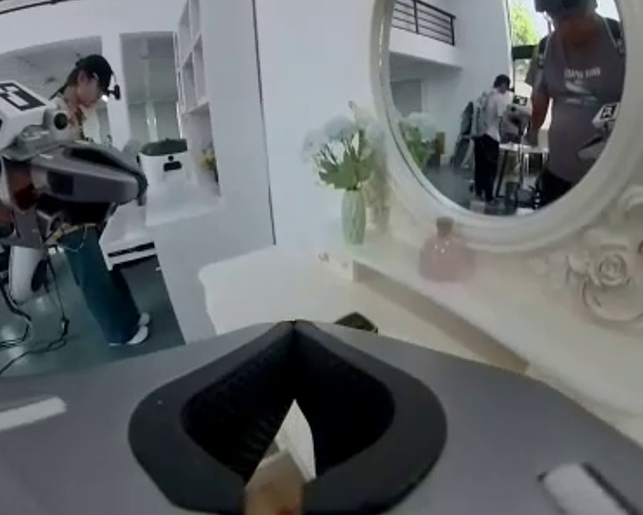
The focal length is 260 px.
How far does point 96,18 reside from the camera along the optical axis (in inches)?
61.40

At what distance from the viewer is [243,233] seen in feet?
4.36

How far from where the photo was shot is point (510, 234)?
0.39 metres

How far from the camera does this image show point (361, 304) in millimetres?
575

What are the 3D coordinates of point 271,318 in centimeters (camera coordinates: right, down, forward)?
(-10.2, 12.8, 55.0)

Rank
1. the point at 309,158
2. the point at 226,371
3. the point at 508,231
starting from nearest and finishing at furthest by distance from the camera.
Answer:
the point at 226,371, the point at 508,231, the point at 309,158

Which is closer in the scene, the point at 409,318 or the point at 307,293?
the point at 409,318

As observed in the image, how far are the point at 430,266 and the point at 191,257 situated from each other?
1.15m

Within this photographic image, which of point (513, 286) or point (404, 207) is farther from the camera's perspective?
point (404, 207)

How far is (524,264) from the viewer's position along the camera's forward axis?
0.39 meters

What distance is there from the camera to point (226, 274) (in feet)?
2.30

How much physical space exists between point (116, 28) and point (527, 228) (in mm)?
3969

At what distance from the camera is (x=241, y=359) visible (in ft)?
0.29

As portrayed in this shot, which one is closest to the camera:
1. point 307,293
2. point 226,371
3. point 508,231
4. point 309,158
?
point 226,371

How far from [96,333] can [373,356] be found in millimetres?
2106

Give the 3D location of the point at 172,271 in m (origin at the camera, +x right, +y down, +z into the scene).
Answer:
(-0.744, 0.098, 1.220)

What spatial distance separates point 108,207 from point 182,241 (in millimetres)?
1097

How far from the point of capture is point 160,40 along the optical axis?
202.8 centimetres

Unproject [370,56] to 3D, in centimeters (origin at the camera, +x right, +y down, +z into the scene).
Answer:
(11.3, -41.4, 44.0)

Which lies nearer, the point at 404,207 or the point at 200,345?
the point at 200,345

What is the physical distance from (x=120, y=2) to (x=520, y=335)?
4190mm

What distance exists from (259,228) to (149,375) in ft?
4.37

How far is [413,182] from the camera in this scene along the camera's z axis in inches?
20.54
